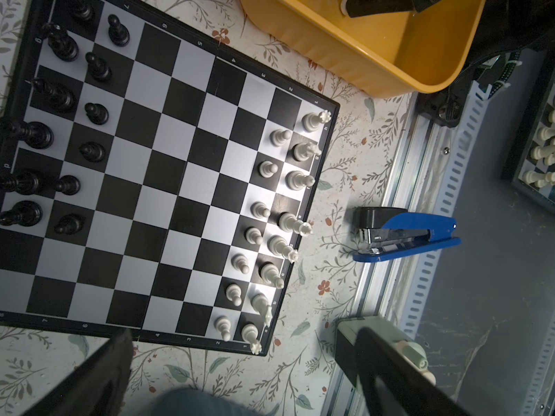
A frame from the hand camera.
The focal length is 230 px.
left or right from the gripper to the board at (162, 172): left
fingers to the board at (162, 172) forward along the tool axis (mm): 148
